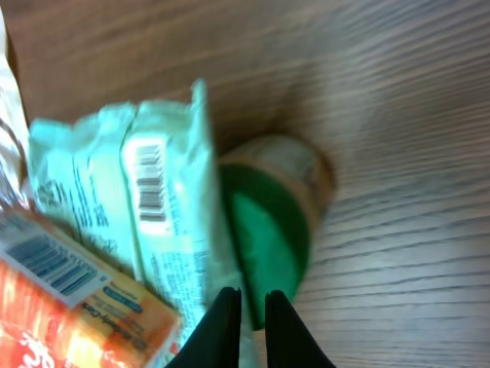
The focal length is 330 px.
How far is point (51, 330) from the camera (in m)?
0.097
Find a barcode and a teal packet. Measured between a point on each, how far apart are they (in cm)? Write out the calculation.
Barcode: pixel (57, 266), depth: about 10.7 cm
Teal packet: pixel (122, 173), depth: about 10.5 cm
Gap in the image plane: about 3.8 cm
Depth gap = 10.7 - 10.5 = 0.2 cm
Total distance = sqrt(gap in the image plane^2 + depth gap^2) = sqrt(3.8^2 + 0.2^2) = 3.8 cm
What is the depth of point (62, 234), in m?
0.118
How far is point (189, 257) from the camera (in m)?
0.103
